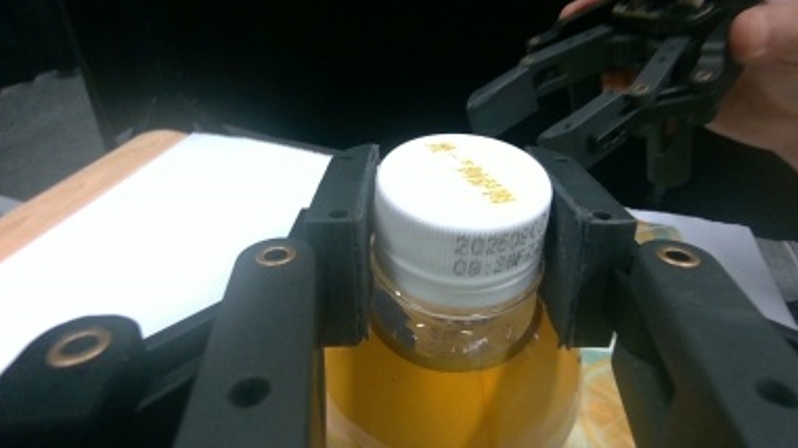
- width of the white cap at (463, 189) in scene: 31 millimetres.
